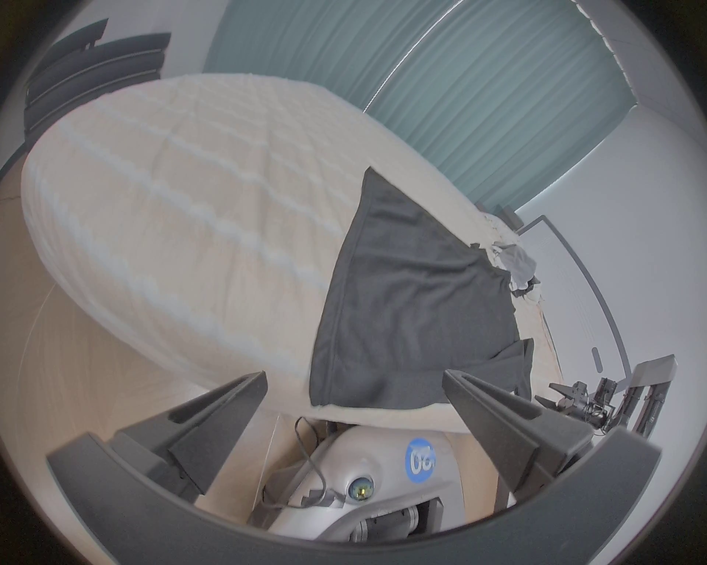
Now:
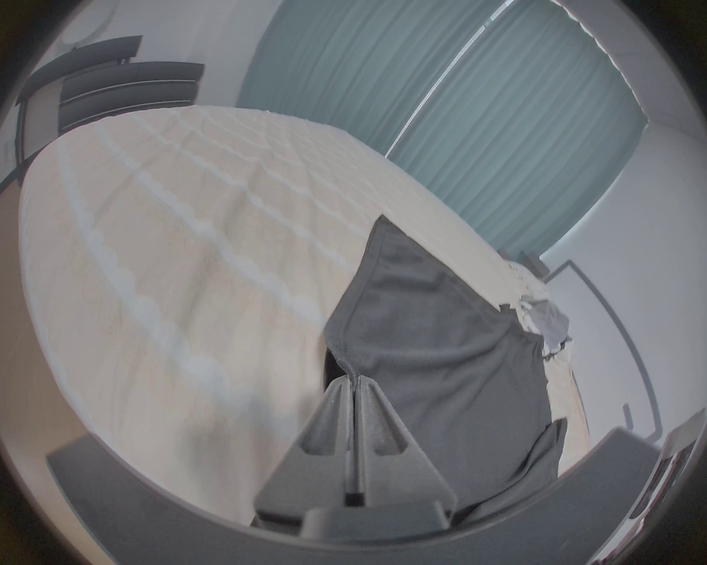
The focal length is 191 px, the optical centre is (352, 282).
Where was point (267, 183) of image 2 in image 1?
[279, 142]
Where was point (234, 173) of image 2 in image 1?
[252, 135]
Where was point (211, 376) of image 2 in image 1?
[287, 262]
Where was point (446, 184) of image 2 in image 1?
[425, 138]
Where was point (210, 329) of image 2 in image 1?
[278, 236]
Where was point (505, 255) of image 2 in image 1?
[481, 207]
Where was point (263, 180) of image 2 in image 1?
[276, 140]
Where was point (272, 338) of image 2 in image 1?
[316, 242]
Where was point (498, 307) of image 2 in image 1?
[469, 244]
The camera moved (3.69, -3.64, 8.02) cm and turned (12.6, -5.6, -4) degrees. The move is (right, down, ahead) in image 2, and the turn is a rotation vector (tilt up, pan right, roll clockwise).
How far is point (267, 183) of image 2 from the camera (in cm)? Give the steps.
Same point in image 1: (279, 142)
Lens distortion: too large to triangulate
Depth by eye: about 22.0 cm
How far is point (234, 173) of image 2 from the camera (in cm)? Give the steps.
Same point in image 1: (252, 135)
Lens distortion: too large to triangulate
Depth by eye: about 19.7 cm
